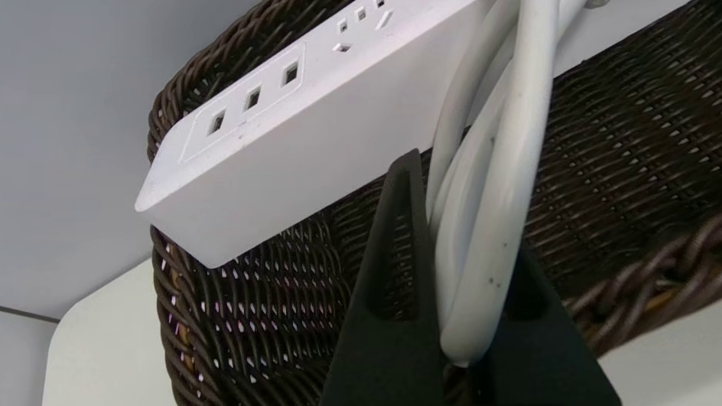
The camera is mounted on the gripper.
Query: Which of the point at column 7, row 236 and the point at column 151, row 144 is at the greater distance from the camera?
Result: point at column 7, row 236
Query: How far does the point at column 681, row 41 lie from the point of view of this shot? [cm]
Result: 23.0
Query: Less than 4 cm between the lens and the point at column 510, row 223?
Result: No
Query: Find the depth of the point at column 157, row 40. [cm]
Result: 24.2
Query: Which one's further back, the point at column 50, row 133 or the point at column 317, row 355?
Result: point at column 50, row 133
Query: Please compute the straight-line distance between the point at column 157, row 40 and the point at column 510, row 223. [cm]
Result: 21.5
